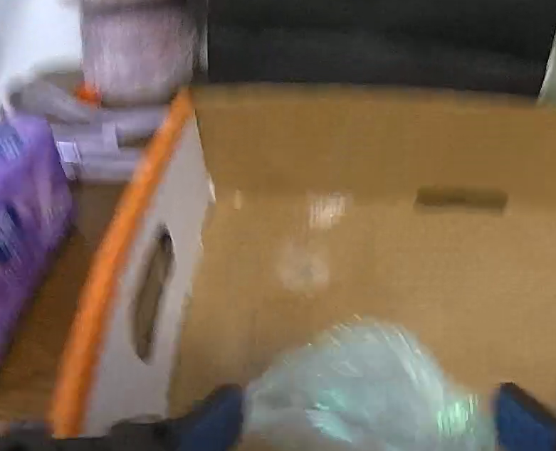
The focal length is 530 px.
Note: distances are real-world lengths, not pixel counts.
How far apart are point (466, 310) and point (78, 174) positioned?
270mm

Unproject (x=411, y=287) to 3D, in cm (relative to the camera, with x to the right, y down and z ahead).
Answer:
(6.9, 3.2, 26.8)

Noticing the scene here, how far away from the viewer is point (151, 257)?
220 millimetres

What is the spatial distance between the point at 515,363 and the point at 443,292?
5.4 cm

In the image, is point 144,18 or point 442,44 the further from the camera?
point 144,18

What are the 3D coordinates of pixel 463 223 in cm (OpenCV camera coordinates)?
(11.1, -0.2, 30.5)

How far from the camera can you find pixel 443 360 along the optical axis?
233 millimetres

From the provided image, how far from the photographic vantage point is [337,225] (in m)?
0.307

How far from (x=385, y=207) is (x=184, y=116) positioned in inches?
5.20

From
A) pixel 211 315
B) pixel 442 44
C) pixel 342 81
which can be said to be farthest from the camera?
pixel 342 81

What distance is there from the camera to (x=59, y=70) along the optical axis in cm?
53.3

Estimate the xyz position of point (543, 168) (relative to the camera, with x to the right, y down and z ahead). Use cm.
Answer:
(16.3, -3.8, 30.0)

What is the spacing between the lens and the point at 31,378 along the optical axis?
232 mm

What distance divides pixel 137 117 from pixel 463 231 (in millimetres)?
261

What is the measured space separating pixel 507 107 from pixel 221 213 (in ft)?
0.585

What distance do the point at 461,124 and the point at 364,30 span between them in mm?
126

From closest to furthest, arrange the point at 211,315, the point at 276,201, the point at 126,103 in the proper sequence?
the point at 211,315 → the point at 276,201 → the point at 126,103

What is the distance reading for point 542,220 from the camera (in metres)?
0.307

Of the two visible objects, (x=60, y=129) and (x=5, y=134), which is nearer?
(x=5, y=134)

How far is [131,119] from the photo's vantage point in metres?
0.404

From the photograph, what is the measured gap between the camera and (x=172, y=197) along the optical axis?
255 millimetres

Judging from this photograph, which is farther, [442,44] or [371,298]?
[442,44]

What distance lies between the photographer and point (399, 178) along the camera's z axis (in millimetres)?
315
